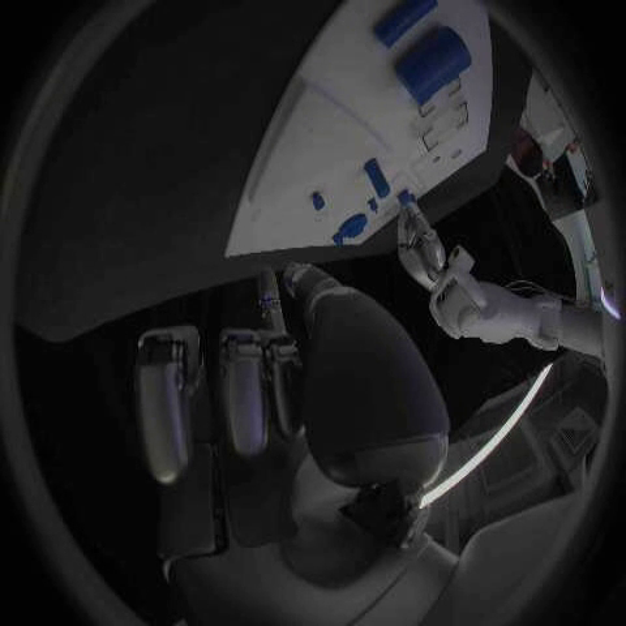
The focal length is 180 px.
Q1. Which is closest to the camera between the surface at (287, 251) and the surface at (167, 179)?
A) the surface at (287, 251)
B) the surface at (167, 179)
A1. B

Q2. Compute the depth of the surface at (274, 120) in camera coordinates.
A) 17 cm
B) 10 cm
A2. B

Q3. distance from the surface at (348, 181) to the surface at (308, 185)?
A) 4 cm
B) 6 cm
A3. B

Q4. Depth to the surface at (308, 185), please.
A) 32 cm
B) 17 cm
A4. B

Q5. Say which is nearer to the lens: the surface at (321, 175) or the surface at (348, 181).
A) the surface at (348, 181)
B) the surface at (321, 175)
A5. B

